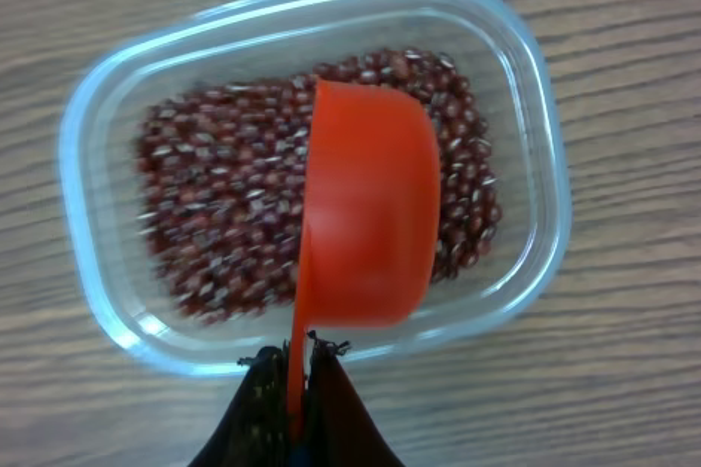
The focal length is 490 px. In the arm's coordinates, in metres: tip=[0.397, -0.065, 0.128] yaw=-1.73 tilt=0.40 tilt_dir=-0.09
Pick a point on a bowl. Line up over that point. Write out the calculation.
Bowl: at (347, 26)
Where the gripper would land: (317, 264)
Offset right in the picture ≈ 0.013 m
Offset up in the picture ≈ 0.110 m
Picture right, in the arm's axes = (cos(yaw), sin(yaw)) = (cos(-1.73), sin(-1.73)) = (-0.159, -0.987)
Picture up, in the arm's axes = (-sin(yaw), cos(yaw)) = (0.987, -0.159)
Move = offset right × picture right + offset up × picture up = 0.013 × (-0.159, -0.987) + 0.110 × (0.987, -0.159) = (0.107, -0.030) m
Target = tip + move = (0.397, -0.065) + (0.107, -0.030) = (0.504, -0.095) m
Distance to move = √(0.107² + (-0.030)²) = 0.111 m
Lined up already (within 0.02 m)? 0.111 ≥ 0.02, so no
